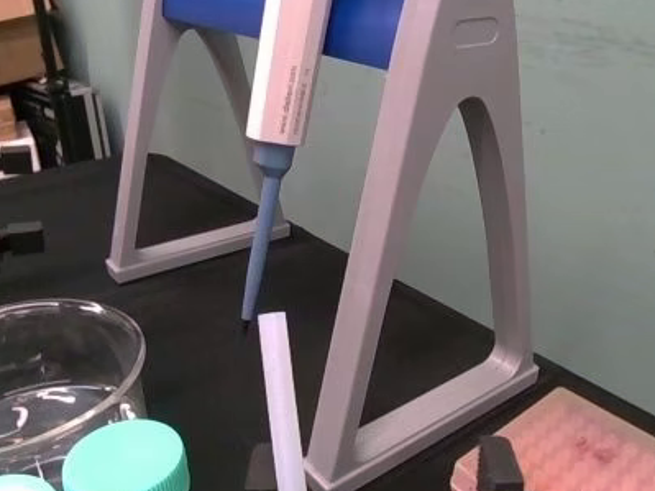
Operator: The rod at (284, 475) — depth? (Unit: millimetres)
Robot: It's 159 mm away.
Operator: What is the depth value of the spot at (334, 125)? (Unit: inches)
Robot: 37.6 in, roughly.
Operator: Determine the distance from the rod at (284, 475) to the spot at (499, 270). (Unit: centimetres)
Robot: I'd say 23.1 cm.
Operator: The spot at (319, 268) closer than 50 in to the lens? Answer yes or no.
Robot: yes
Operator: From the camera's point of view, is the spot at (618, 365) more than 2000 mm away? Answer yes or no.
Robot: no
